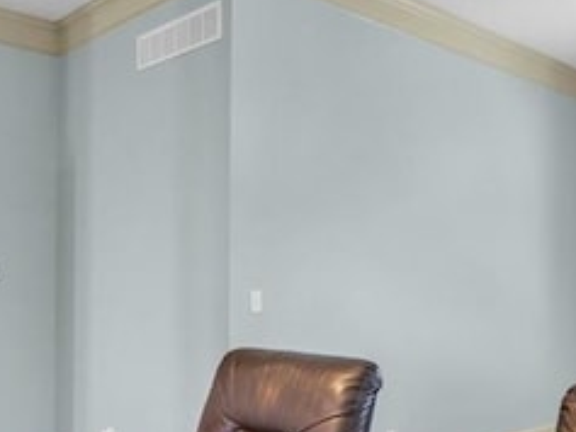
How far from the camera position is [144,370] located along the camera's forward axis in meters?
4.30

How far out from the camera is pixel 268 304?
3.94 metres

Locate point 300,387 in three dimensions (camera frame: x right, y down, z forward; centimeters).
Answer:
(4, 54, 236)

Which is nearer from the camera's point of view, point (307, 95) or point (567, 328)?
point (307, 95)

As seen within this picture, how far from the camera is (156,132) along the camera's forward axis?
14.3 feet

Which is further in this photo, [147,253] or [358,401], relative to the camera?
[147,253]

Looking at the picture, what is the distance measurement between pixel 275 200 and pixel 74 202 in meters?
1.63

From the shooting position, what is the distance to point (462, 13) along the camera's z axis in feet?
16.5

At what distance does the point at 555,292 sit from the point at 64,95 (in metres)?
3.91

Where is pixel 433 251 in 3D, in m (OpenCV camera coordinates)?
(0.94, 0.24, 4.93)

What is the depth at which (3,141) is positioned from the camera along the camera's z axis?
499 cm

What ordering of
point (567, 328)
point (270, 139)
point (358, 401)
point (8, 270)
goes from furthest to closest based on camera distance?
point (567, 328) → point (8, 270) → point (270, 139) → point (358, 401)

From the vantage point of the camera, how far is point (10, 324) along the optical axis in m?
4.92

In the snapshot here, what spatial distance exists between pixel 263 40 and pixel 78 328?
2.20 metres

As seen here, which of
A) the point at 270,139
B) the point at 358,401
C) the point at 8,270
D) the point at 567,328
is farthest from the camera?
the point at 567,328

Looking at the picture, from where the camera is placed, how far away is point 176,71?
4.26 m

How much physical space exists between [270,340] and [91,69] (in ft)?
7.14

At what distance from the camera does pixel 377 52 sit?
462 centimetres

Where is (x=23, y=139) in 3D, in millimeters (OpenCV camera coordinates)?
(-1711, -481, 5075)

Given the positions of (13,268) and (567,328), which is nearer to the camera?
(13,268)

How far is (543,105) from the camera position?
19.5 ft

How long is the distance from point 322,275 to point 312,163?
61 centimetres

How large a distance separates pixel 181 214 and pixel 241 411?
72.2 inches
